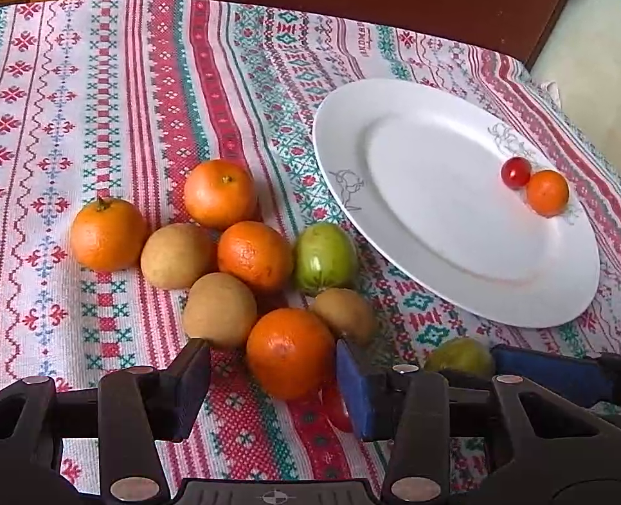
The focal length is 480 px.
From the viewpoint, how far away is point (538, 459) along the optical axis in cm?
6.4

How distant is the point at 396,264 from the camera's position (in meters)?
0.215

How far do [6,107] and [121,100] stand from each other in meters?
0.070

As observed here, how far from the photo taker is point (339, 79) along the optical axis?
33.0 centimetres

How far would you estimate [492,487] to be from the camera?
0.059 meters

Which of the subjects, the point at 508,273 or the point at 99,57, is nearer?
the point at 508,273

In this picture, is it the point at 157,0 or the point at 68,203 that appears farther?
the point at 157,0

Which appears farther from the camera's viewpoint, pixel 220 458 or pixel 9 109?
pixel 9 109

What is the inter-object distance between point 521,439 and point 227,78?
0.281 m

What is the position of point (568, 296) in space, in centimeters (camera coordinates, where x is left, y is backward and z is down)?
(-14.8, -24.5, 2.6)

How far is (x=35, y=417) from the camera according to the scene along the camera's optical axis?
0.076 m

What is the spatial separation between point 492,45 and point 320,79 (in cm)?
24.3

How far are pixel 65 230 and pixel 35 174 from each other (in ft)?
0.139

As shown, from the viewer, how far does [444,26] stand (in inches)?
16.12

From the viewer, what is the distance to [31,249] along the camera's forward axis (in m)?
0.179

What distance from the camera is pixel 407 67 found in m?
0.379

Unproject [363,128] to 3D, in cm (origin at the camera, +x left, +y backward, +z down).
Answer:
(-3.4, -29.1, -7.6)
